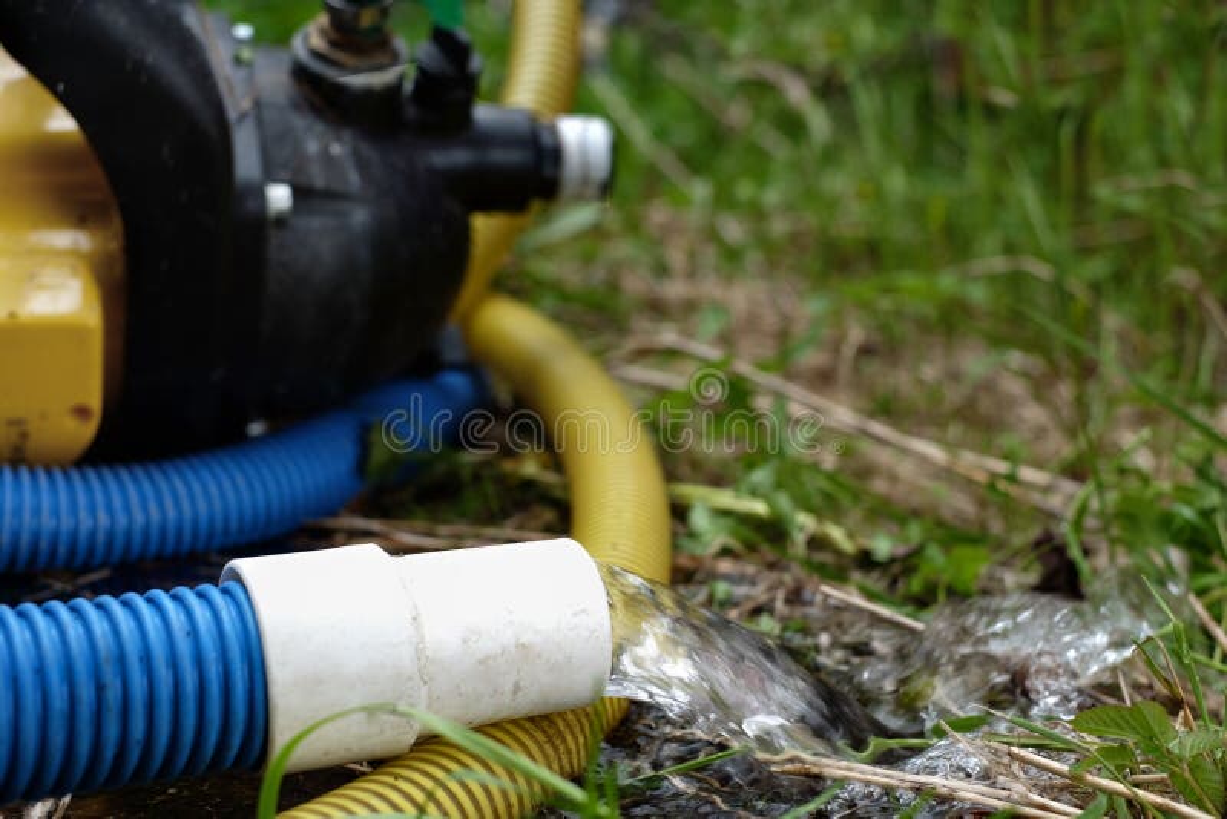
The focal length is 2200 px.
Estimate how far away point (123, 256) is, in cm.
81.5
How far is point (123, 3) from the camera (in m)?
0.79
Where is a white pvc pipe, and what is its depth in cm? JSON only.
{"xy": [422, 638], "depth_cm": 64.5}
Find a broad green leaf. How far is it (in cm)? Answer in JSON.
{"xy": [1128, 723], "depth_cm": 67.0}
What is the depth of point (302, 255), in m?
0.85
